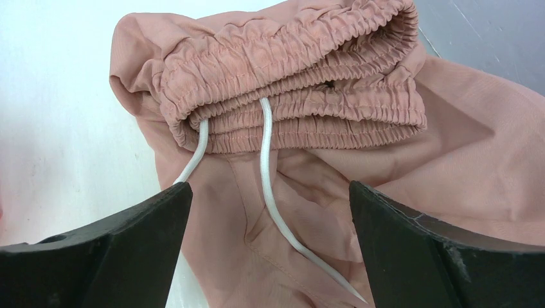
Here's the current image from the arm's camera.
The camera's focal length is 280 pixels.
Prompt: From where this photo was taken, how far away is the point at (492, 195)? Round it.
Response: 16 centimeters

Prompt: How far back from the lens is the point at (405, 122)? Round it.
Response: 17 centimeters

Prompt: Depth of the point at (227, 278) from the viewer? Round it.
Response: 16 centimeters

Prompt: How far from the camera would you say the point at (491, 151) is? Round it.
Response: 15 centimeters

